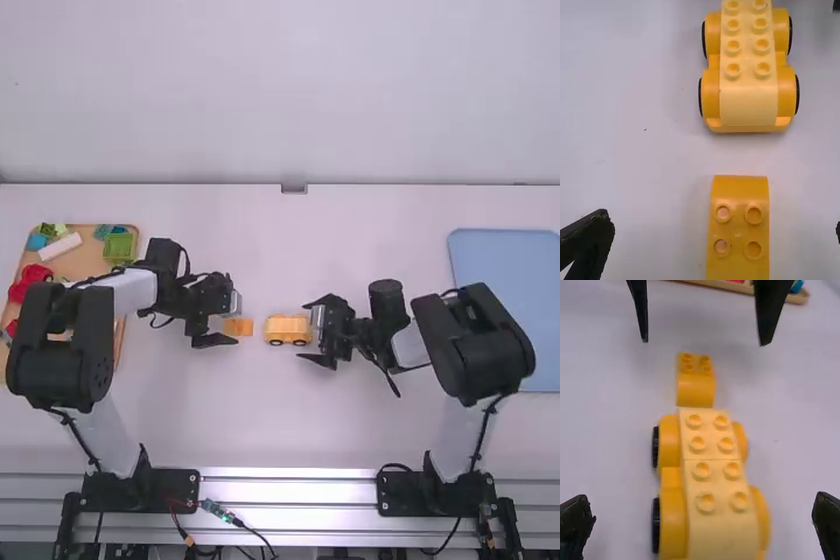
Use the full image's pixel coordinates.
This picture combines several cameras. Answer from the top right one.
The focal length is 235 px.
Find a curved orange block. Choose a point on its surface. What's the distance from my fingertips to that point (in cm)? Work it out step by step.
Where the fingertips would meet: pixel (724, 223), depth ≈ 9.5 cm
Curved orange block: pixel (739, 226), depth ≈ 11.7 cm
Ahead = object depth − fingertip depth = 11.7 − 9.5 = 2.2 cm
Right of the fingertips ≈ 0.8 cm
Down from the fingertips ≈ 1.0 cm
Straight-line distance = √(ahead² + right² + down²) = √(2.2² + 0.8² + 1.0²) = 2.5 cm
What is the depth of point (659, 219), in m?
0.144
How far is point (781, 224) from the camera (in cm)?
13.8
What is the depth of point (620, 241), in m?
0.141
